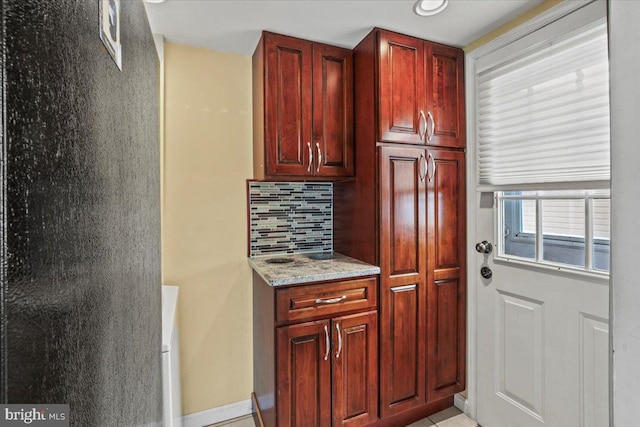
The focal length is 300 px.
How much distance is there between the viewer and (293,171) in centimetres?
188

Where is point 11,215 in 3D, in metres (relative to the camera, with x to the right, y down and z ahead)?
(-0.24, 0.00, 0.24)

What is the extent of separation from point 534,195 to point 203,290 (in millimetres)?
2075

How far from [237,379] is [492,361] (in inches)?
65.4

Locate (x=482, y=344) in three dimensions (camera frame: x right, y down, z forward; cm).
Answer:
(104, 84, 193)

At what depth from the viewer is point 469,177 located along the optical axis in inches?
79.1

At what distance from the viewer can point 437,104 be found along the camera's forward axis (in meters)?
1.95

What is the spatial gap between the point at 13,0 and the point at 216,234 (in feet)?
6.21

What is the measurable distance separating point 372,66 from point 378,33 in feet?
0.59

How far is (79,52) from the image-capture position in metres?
0.38

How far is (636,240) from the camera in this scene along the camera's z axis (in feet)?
1.19

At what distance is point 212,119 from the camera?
203cm

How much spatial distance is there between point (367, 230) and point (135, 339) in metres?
1.41

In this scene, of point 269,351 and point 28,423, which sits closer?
point 28,423

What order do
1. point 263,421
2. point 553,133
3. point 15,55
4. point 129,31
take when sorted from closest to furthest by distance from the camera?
point 15,55, point 129,31, point 553,133, point 263,421

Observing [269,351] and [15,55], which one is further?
[269,351]

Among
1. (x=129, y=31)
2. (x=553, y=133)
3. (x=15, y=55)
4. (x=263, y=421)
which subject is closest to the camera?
(x=15, y=55)

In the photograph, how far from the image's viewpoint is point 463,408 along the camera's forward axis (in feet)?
6.63

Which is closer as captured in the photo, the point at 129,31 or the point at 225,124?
the point at 129,31

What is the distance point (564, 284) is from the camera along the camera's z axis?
150 centimetres

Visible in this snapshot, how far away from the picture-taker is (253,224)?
7.04ft

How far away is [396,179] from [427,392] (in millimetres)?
1359

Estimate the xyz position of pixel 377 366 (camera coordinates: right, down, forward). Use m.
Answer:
(0.34, 0.91, 1.78)
